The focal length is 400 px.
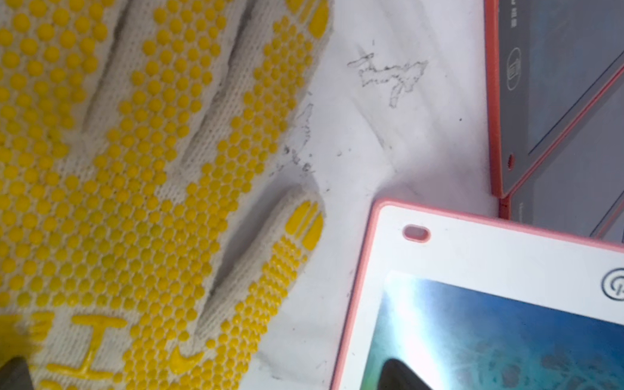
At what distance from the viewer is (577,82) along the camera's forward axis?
0.290 metres

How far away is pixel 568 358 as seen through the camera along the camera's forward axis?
191mm

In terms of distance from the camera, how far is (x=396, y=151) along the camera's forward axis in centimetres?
18.4

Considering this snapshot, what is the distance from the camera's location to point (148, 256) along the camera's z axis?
104 mm

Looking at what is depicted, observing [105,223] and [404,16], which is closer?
[105,223]

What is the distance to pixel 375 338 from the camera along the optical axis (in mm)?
192

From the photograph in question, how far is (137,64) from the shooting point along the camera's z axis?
3.42 inches

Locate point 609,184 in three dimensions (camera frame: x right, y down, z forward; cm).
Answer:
(23.6, -1.2, 40.1)

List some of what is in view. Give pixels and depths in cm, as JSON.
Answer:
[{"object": "yellow-dotted glove", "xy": [50, 110], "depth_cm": 7.5}]

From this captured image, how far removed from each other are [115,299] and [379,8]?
128 millimetres

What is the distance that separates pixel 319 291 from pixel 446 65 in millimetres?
108

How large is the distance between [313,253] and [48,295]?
100 mm

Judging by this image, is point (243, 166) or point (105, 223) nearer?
point (105, 223)

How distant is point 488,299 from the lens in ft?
0.618

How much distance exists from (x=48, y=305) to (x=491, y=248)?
6.47 inches

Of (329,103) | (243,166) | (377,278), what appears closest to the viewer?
(243,166)

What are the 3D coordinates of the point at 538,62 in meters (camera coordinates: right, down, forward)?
(0.116, -0.068, 0.244)

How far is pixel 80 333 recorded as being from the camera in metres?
0.095
